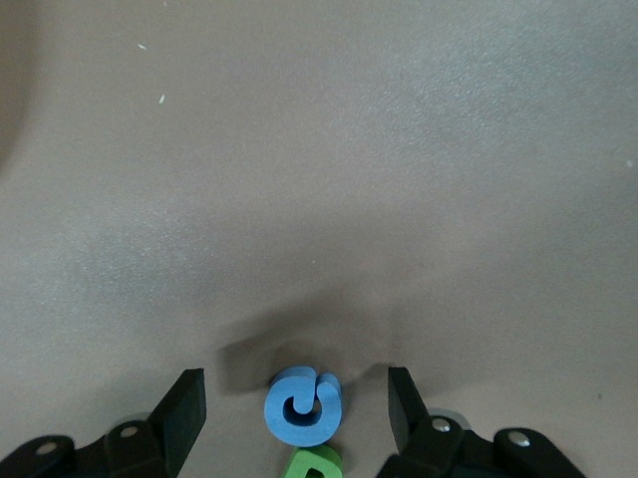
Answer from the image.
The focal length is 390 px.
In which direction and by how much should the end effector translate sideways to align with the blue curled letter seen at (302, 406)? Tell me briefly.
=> 3 mm to the right to line up with the blue curled letter seen at (302, 406).
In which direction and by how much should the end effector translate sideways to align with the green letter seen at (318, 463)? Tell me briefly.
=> 10 mm to the right to line up with the green letter seen at (318, 463).
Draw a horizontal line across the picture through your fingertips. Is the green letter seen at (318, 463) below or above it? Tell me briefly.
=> The green letter seen at (318, 463) appears below the fingertips in the picture.
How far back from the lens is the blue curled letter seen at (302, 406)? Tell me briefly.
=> 152 mm from the camera.
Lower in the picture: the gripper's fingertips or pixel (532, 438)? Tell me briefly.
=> Pixel (532, 438) is lower in the picture.
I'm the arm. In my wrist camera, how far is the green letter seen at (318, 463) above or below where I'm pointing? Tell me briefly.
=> Go 31 mm down.
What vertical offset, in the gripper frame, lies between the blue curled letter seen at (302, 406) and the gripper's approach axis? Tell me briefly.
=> Just 5 mm down.
